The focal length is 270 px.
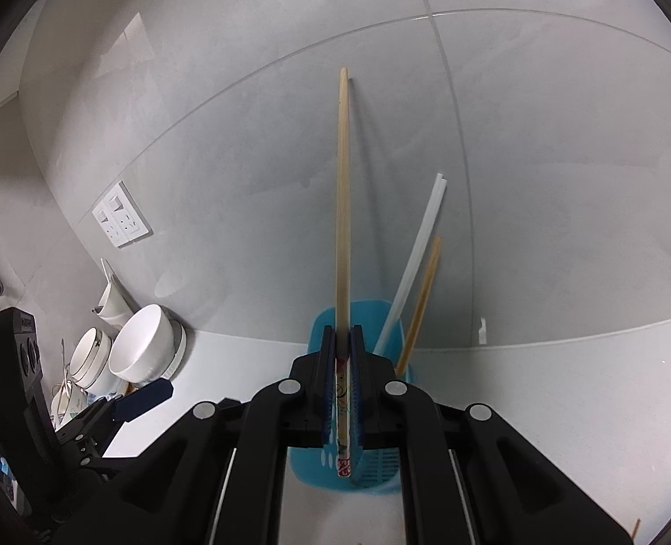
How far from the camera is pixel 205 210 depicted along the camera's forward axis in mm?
249

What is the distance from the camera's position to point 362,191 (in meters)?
0.19

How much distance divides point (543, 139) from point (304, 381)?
188mm

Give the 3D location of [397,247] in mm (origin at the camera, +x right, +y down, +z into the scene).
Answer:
(50, -20, 217)

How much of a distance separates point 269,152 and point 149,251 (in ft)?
0.93

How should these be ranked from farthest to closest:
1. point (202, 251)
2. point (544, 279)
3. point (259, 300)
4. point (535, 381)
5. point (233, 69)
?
point (259, 300) > point (202, 251) > point (535, 381) > point (544, 279) > point (233, 69)

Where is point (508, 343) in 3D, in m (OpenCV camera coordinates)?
(0.199, 0.083, 0.262)

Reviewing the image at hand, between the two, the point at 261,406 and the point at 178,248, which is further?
the point at 178,248

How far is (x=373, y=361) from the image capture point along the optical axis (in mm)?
90

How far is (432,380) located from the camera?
0.28 meters

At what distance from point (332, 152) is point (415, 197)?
0.07m

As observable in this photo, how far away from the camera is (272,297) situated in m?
0.32

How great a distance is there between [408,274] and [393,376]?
12.0 cm

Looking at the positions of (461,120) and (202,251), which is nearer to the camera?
(461,120)

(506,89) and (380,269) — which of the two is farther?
(380,269)

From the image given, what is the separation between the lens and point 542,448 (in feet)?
0.54

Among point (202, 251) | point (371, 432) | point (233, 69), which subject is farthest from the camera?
point (202, 251)

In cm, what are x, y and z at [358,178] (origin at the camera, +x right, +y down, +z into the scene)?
(1.6, -6.7, 18.5)

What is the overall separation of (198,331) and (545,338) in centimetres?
57.6

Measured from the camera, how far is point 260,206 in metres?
0.23

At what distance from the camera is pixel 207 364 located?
416 millimetres

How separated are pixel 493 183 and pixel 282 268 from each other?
209 mm

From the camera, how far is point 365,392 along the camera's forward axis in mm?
75
